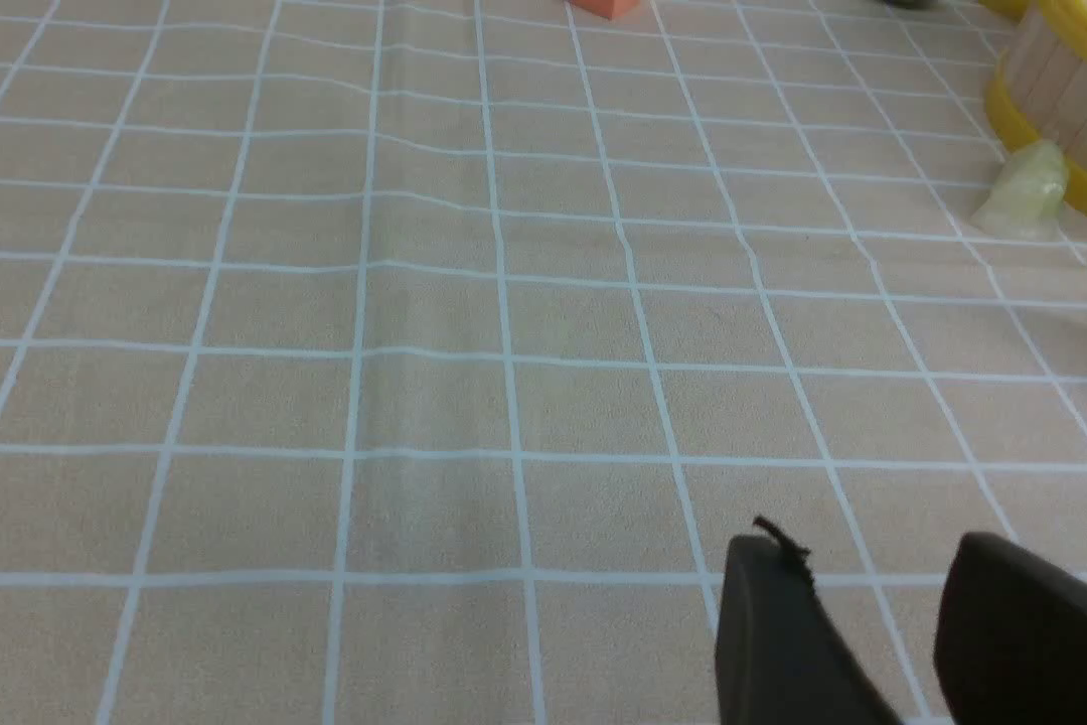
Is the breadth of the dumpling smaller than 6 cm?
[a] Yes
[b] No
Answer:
a
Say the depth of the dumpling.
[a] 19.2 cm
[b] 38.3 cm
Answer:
b
